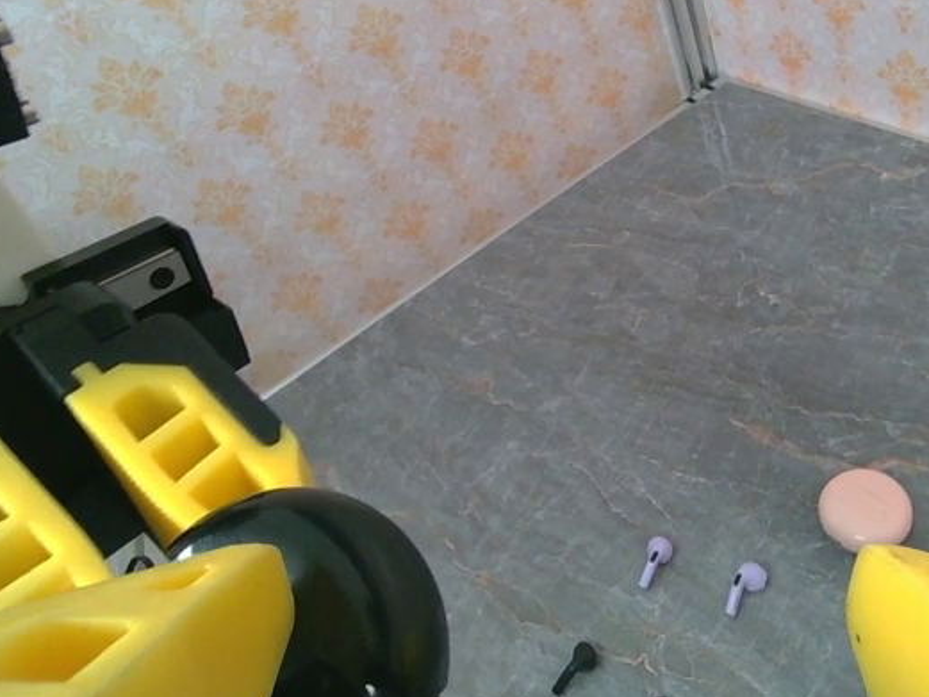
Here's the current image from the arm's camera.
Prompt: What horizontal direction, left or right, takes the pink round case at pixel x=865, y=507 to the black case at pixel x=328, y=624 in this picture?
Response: Left.

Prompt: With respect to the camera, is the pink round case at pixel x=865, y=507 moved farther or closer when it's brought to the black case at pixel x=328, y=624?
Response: Closer.

